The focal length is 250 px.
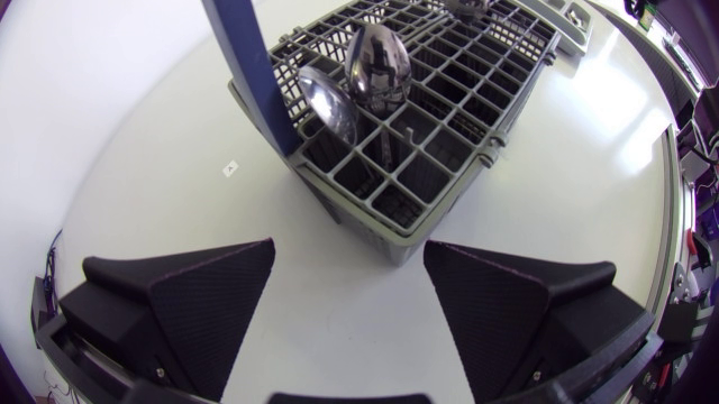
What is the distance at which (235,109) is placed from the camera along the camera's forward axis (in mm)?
305

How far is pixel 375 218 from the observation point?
9.5 centimetres

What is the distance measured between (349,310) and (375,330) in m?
0.027

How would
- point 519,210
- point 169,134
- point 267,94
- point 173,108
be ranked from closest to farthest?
point 267,94 < point 519,210 < point 169,134 < point 173,108

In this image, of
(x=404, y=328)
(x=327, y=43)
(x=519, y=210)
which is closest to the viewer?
(x=327, y=43)

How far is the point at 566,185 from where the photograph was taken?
0.624 feet

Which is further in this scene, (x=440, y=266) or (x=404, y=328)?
(x=404, y=328)

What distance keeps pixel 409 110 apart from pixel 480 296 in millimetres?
84

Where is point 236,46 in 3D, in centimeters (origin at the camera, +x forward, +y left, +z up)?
(6.3, 3.4, 4.1)

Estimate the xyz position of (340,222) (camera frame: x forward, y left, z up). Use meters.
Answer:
(0.214, 0.007, -0.034)

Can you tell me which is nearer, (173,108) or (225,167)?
(225,167)

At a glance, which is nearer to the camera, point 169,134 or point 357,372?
point 357,372

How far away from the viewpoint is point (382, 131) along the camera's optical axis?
11.0 centimetres

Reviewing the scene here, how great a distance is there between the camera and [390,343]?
168 mm

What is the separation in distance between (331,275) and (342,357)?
7.1 centimetres

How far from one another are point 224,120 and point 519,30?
336 mm

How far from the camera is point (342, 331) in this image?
0.178m

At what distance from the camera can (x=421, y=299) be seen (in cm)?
17.9

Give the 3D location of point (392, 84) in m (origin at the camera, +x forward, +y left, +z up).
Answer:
(0.108, -0.020, 0.045)

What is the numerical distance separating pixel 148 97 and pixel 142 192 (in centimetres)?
25.9

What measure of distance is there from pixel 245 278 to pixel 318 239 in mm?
136

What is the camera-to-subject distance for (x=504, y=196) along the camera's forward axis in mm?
201

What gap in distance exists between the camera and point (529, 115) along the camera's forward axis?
0.230 metres
